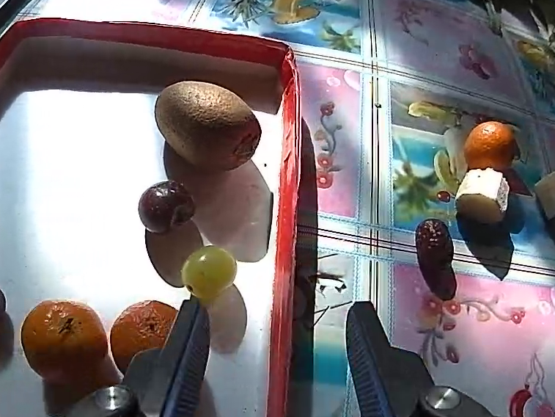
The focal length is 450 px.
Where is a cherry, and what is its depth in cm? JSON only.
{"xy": [165, 206], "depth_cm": 21.1}
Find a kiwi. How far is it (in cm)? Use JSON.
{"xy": [207, 125], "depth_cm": 22.1}
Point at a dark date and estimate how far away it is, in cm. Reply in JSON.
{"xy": [432, 244], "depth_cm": 23.1}
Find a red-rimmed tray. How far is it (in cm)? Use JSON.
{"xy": [288, 169], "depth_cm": 23.5}
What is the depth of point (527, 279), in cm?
24.6
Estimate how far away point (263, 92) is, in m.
0.294
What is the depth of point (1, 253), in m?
0.203
